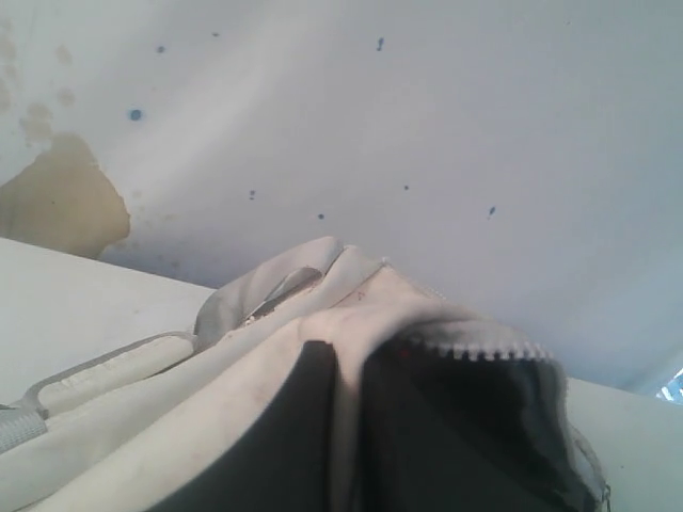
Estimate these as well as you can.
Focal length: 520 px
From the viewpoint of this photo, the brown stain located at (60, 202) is 50 cm away.
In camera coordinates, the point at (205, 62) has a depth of 43 cm.
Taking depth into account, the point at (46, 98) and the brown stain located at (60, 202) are 11 cm apart.
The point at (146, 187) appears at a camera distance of 50 cm.
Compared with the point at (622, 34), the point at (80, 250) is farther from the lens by 11 cm.
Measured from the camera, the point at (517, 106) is 47 cm away.
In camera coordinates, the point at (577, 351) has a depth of 70 cm.
